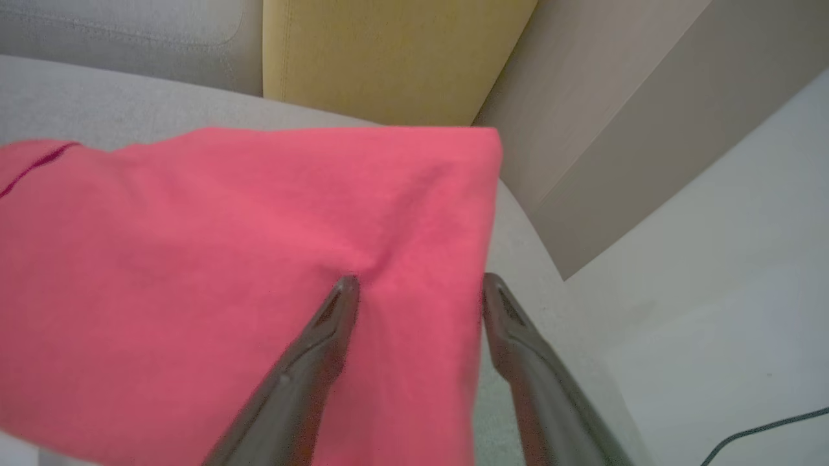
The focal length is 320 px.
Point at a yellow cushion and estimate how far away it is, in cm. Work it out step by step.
Position in the image: (392, 62)
Endpoints: (263, 62), (504, 62)
Size in pixels = 504 - 263 = 241 px
Physical size: about 31.5 cm
Depth = focal length * physical size / size in pixels = 320 * 31.5 / 241 = 41.8 cm
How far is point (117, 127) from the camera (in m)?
0.21
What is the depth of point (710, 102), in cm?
31.7
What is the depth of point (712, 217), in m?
0.39
